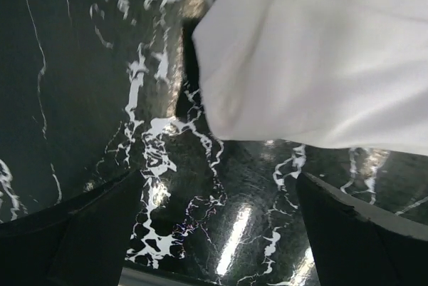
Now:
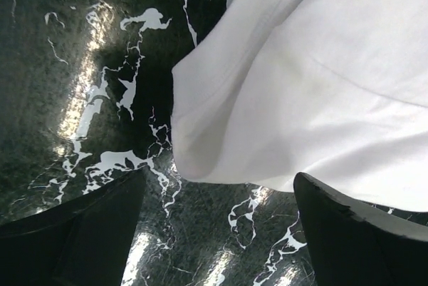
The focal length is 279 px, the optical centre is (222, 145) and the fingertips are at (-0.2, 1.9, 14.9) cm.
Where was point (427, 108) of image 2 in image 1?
out of view
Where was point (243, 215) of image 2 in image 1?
[289, 174]
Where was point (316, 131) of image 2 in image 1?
[353, 79]
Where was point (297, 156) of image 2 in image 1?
[334, 109]
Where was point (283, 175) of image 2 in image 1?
[321, 130]
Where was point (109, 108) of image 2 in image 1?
[149, 79]
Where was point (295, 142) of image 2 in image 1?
[328, 93]
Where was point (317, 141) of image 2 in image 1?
[357, 90]
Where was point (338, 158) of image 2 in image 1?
[389, 106]
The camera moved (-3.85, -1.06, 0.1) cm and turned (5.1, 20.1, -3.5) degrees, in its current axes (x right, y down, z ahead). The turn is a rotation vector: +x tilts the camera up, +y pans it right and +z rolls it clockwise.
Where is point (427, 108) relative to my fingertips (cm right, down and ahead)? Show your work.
In image 1: out of view, so can't triangulate
Estimated depth ≈ 17.2 cm
Right of the camera ≈ 12.9 cm
Down from the camera ≈ -2.3 cm
Offset = (right, down, depth) - fingertips = (12.9, -2.3, 17.2) - (-0.2, 1.9, 14.9) = (13.1, -4.2, 2.3) cm
Would closing now pinch that exact spot? no
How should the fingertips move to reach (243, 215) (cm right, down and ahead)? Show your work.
In image 1: (289, 174)
Lens distortion: small
Corrected for the turn = (289, 174) rotated by (-5.1, -20.1, 3.5) degrees = (187, 200)
Parallax in x = 187 - 243 = -56 px
Pixels from centre = 187 - 222 = -35 px
Depth = (focal length · move right - pixels from centre · move ahead) / parallax = (279 · (-3.85) - (-35) · 0.1) / (-56) = (-1074.15 - (-3.5)) / (-56) = -1070.65 / (-56) = 19.1 cm
Right of the camera = (x - centre x) · depth / focal length = (243 - 222) · 19.1 / 279 = 1.4 cm
Down from the camera = (y - centre y) · depth / focal length = (215 - 145) · 19.1 / 279 = 4.8 cm
Offset = (right, down, depth) - fingertips = (1.4, 4.8, 19.1) - (-0.2, 1.9, 14.9) = (1.6, 2.9, 4.2) cm
Would closing now pinch that exact spot? no
